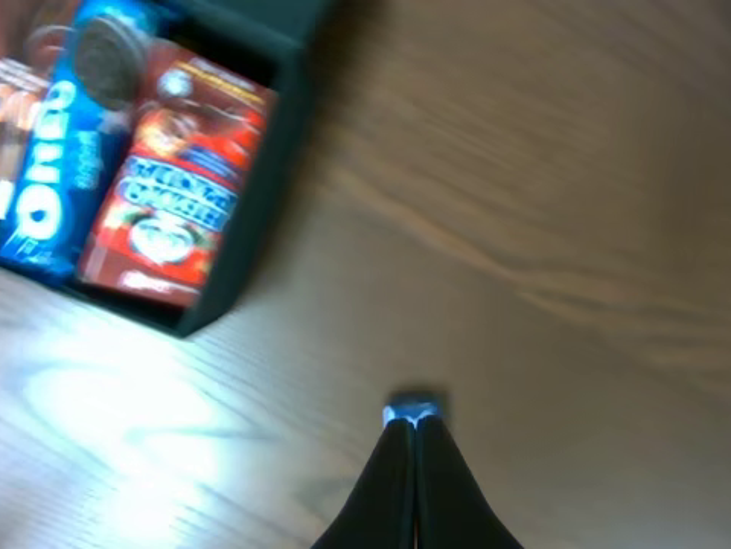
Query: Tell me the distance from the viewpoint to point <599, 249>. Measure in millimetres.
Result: It's about 363 mm away.
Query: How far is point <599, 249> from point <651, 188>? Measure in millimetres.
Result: They're about 61 mm apart.
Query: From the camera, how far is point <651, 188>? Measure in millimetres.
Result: 357 mm or so.
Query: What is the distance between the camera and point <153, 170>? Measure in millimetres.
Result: 284 mm.
